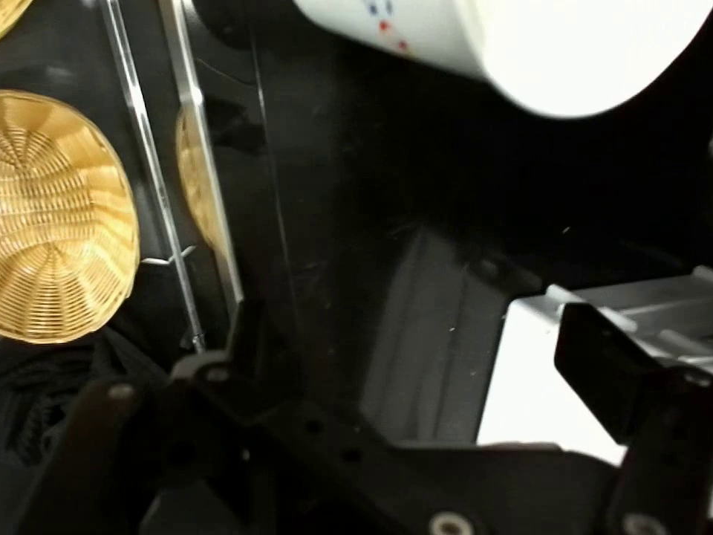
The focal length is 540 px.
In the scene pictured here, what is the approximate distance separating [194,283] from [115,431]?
0.48m

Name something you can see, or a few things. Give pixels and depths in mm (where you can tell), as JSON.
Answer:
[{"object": "microwave", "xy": [353, 224], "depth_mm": 285}, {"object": "white cup", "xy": [538, 44]}]

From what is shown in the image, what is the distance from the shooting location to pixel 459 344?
1.203 feet

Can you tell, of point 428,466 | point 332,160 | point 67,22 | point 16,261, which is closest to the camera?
point 428,466

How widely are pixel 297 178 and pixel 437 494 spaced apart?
0.20 m

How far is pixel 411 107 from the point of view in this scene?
28.1 cm

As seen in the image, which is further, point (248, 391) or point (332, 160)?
point (332, 160)

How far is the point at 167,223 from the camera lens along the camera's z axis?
522 millimetres

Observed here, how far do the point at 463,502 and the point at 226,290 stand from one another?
0.723ft

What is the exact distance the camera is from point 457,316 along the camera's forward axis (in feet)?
1.16

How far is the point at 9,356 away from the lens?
527mm

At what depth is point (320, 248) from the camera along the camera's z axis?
11.07 inches

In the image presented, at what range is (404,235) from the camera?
0.31 m

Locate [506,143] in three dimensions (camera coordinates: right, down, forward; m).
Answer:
(0.086, -0.072, 0.322)

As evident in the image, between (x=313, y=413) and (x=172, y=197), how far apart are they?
456 millimetres

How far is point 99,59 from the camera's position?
0.45 metres

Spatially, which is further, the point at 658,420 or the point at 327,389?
the point at 327,389

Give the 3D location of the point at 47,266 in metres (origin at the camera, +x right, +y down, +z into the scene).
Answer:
(-0.302, -0.001, 0.512)
